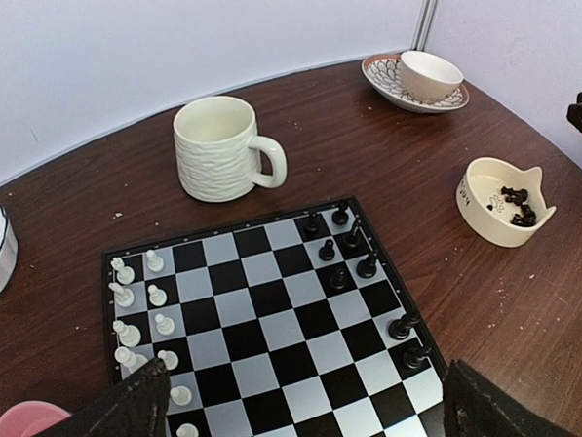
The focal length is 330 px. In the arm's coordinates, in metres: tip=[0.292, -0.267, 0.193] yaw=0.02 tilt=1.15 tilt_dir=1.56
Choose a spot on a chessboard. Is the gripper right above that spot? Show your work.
Chessboard: pixel (283, 324)
Where the gripper would land: (291, 423)
Gap right in the image ≈ -0.009 m
Gap up in the image ≈ 0.085 m
Image right, in the arm's axes = (cos(yaw), sin(yaw)) = (cos(0.02), sin(0.02)) = (1.000, 0.020)
Image up, in the arm's axes = (-sin(yaw), cos(yaw)) = (-0.020, 1.000)
Move = gap right × image right + gap up × image up = -0.009 × (1.000, 0.020) + 0.085 × (-0.020, 1.000) = (-0.011, 0.085) m
Target = tip + move = (0.292, -0.267) + (-0.011, 0.085) = (0.281, -0.182) m
Length of the move = √((-0.011)² + 0.085²) = 0.086 m
Lined up (within 0.02 m)? 0.086 ≥ 0.02, so no
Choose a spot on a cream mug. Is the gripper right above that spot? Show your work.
Cream mug: pixel (218, 143)
Where the gripper would land: (291, 423)
Gap right in the image ≈ -0.081 m
Gap up in the image ≈ 0.232 m
Image right, in the arm's axes = (cos(yaw), sin(yaw)) = (cos(0.02), sin(0.02)) = (1.000, 0.020)
Image up, in the arm's axes = (-sin(yaw), cos(yaw)) = (-0.020, 1.000)
Move = gap right × image right + gap up × image up = -0.081 × (1.000, 0.020) + 0.232 × (-0.020, 1.000) = (-0.086, 0.230) m
Target = tip + move = (0.292, -0.267) + (-0.086, 0.230) = (0.206, -0.037) m
Length of the move = √((-0.086)² + 0.230²) = 0.246 m
Lined up (within 0.02 m)? 0.246 ≥ 0.02, so no
